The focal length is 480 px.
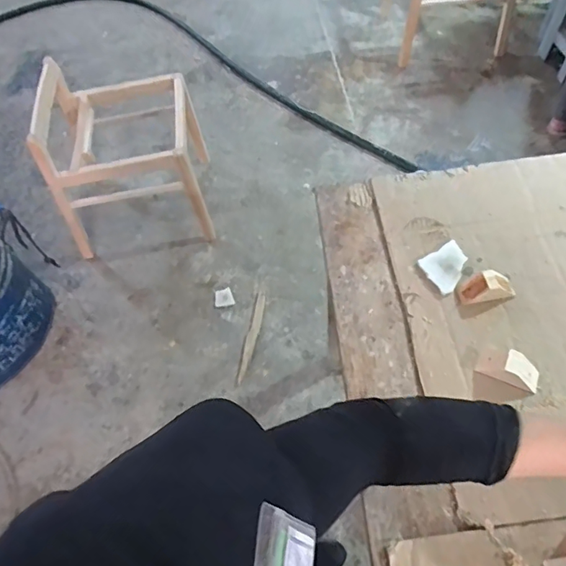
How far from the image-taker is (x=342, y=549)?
1306mm

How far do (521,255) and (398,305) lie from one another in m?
0.228

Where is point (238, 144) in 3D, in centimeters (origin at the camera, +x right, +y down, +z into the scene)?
(-20.5, -64.1, 222.7)

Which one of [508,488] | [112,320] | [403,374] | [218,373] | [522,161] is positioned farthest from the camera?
[112,320]

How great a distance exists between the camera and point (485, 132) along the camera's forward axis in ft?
7.246

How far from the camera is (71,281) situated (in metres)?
1.858

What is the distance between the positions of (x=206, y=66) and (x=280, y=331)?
69.16 inches

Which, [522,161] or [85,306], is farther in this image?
[85,306]

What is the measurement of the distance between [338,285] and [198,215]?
1.175m

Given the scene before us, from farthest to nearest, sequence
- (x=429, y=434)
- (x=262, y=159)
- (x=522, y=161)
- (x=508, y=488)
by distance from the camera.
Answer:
(x=262, y=159)
(x=522, y=161)
(x=508, y=488)
(x=429, y=434)

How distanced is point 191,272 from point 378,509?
1368 mm

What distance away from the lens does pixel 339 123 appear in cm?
230.4

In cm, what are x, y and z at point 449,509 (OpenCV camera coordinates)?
(21.1, 28.6, 60.9)

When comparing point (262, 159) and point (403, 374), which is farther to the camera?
point (262, 159)

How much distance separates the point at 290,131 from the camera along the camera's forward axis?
7.504ft

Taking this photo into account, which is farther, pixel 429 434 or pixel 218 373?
pixel 218 373

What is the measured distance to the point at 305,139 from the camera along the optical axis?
2248mm

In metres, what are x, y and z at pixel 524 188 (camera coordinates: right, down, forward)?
(0.436, -0.170, 0.871)

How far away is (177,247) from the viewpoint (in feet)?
6.309

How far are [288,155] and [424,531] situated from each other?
1.818m

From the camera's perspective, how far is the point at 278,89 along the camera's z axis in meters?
2.503

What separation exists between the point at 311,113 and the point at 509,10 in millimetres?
1100

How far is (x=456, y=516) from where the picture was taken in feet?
1.980
